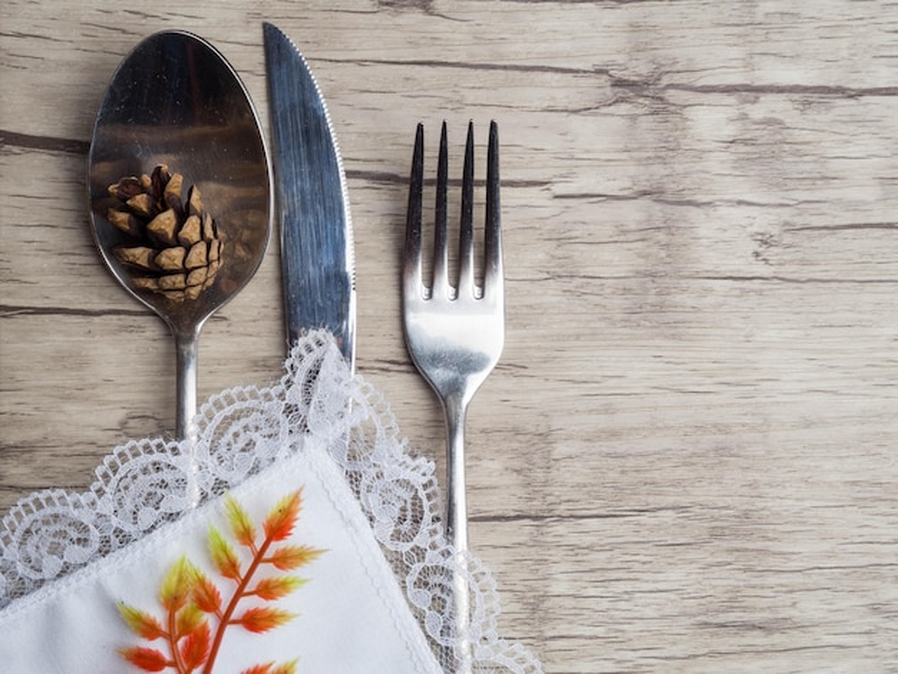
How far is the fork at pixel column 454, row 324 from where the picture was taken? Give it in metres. 0.333 metres.
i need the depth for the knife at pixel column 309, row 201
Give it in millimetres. 333 millimetres.
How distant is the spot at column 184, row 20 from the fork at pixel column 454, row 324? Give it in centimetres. 10.2 centimetres.
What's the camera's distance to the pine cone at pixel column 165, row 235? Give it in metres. 0.319 metres.
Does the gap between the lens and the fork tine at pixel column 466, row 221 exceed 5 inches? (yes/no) Yes.
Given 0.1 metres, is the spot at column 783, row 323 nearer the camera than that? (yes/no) No.
